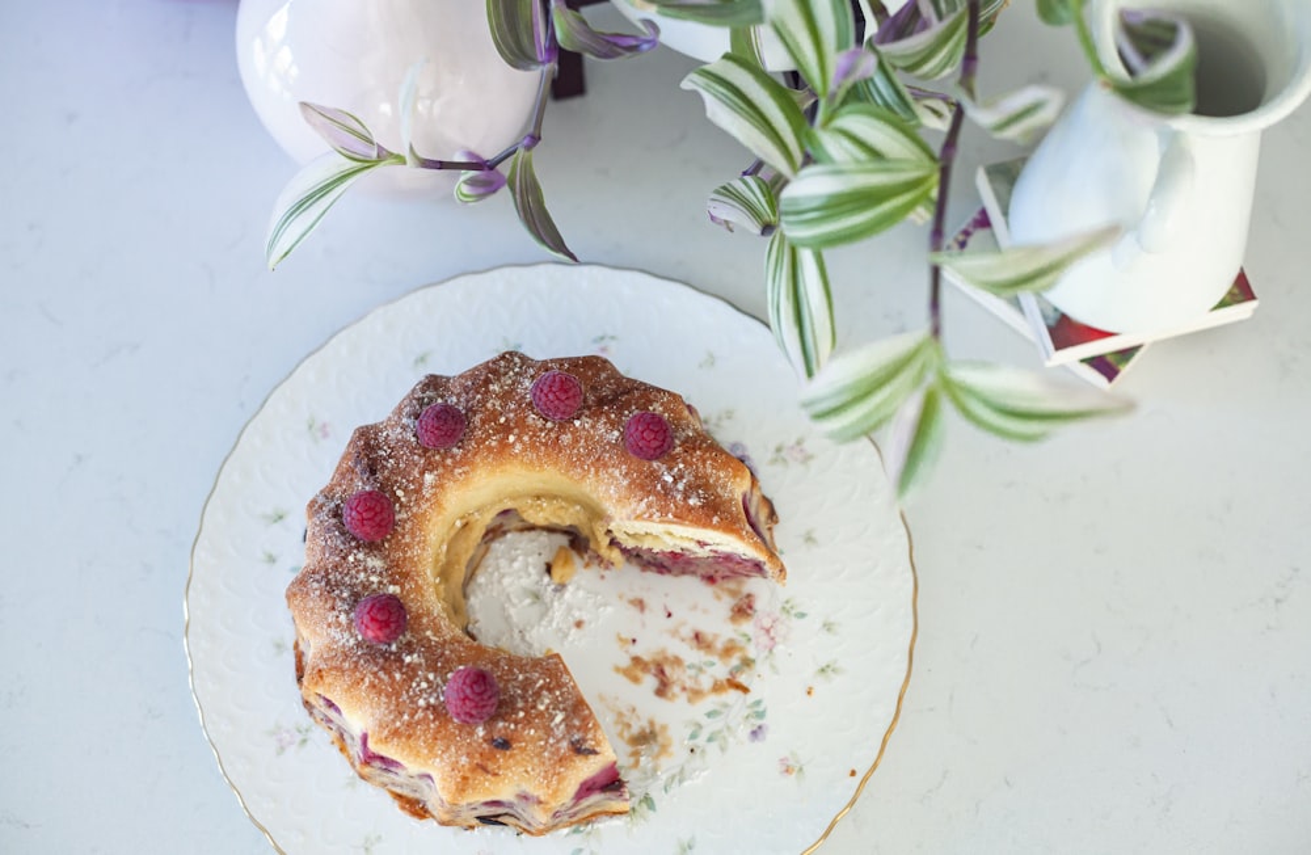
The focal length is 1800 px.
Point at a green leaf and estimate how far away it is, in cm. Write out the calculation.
Position in the image: (1023, 262)
Endpoints: (931, 262), (1118, 235)
Size in the image = √((1118 - 931)² + (262 - 235)²) = 189 px
Real size ≈ 6.5 cm
Distance = focal length × real size / size in the image = 1800 × 6.5 / 189 = 61.9 cm
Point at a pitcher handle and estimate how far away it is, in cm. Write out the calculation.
Position in the image: (1160, 205)
Endpoints: (1122, 269), (1188, 138)
Size in the image = √((1188 - 1122)² + (269 - 138)²) = 147 px
Real size ≈ 5.8 cm
Distance = focal length × real size / size in the image = 1800 × 5.8 / 147 = 71.0 cm
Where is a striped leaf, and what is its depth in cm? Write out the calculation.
Position in the image: (1021, 400)
Endpoints: (944, 390), (1129, 408)
Size in the image = √((1129 - 944)² + (408 - 390)²) = 186 px
Real size ≈ 6.3 cm
Distance = focal length × real size / size in the image = 1800 × 6.3 / 186 = 61.0 cm
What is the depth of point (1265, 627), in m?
0.880
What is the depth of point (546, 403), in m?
0.824
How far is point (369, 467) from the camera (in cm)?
83.2
